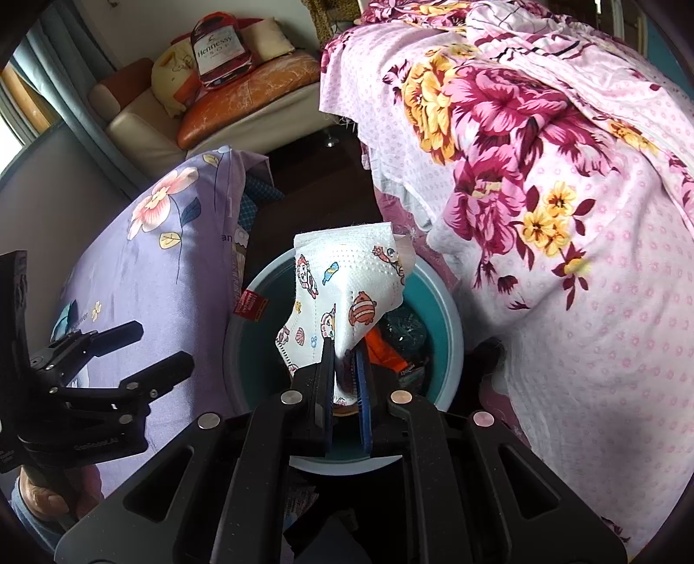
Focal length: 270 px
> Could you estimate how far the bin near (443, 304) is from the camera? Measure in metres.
Looks like 0.221 metres.
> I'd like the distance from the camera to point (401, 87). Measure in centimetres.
I'd say 24.9 centimetres.
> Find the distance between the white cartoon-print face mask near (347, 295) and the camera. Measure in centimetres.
Close to 11.4 centimetres.
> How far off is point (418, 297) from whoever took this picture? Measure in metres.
Somewhere near 0.281 metres.
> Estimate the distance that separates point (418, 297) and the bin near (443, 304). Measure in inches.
Close to 2.4 inches.
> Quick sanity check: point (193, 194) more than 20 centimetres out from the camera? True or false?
true
